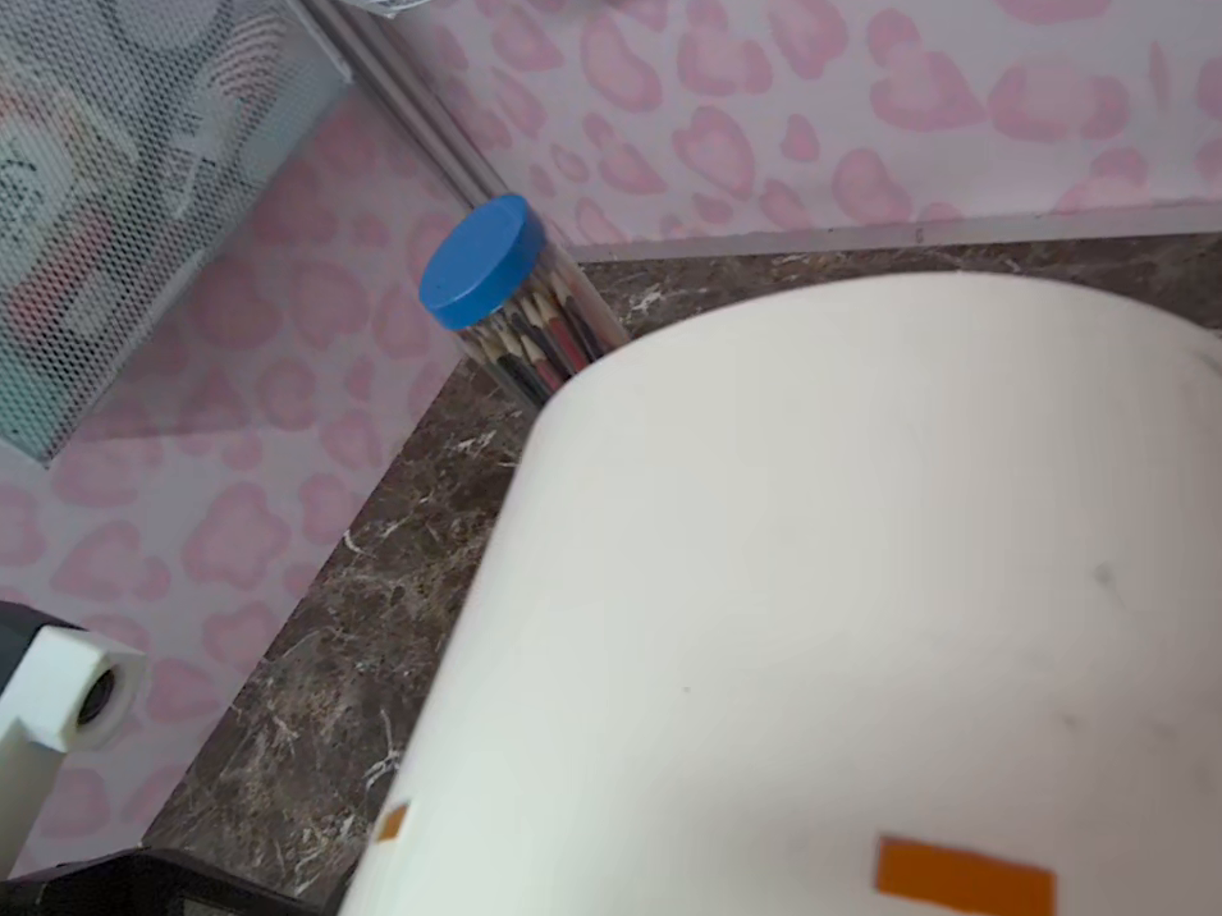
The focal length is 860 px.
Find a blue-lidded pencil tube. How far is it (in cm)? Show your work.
Location: (520, 306)
Endpoints: (459, 345), (571, 259)
Size in the image = sqrt((571 - 459)**2 + (345 - 259)**2) = 141 px
Real size ~ 6.5 cm
Depth = focal length * real size / size in the image = 860 * 6.5 / 141 = 39.6 cm
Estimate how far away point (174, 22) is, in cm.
58.9
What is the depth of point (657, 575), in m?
0.16
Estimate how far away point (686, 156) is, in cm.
65.9
